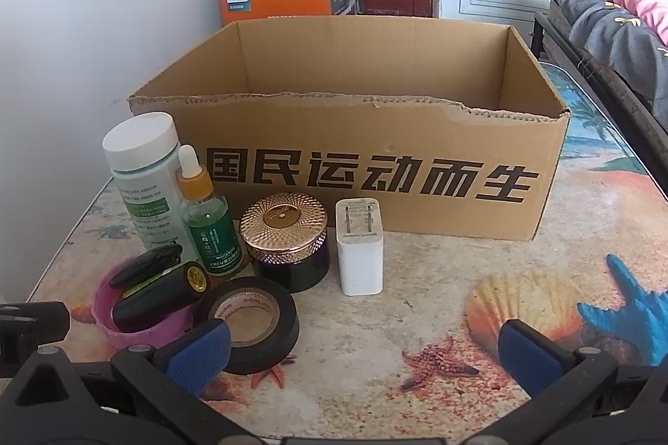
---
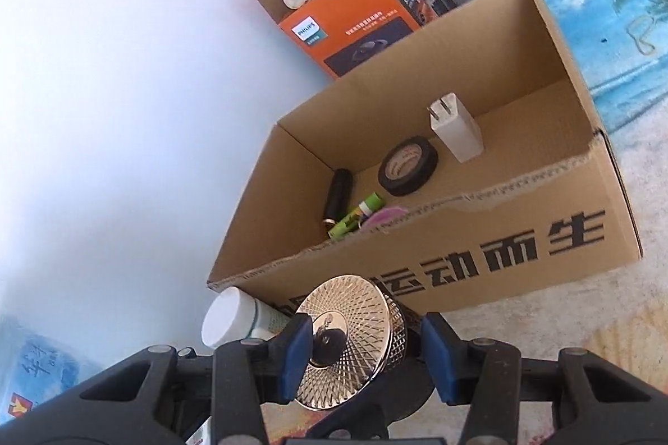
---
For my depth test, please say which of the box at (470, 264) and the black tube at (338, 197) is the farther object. Farther: the black tube
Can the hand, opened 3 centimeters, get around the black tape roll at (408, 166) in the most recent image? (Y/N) N
